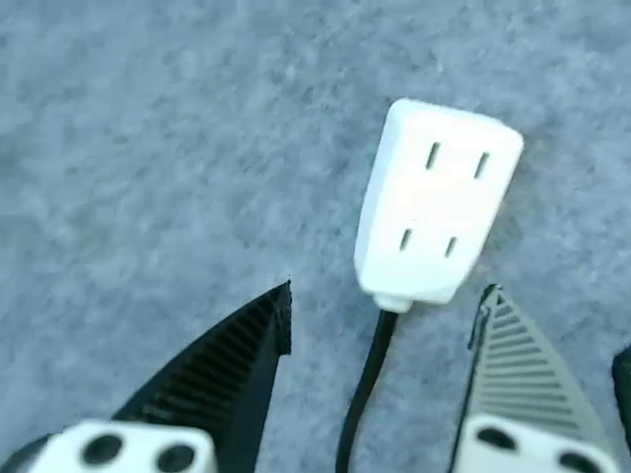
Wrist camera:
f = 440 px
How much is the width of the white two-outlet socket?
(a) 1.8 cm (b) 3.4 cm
b

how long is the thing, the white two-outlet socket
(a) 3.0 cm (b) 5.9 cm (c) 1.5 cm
b

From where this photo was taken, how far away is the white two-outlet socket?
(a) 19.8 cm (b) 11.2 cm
b

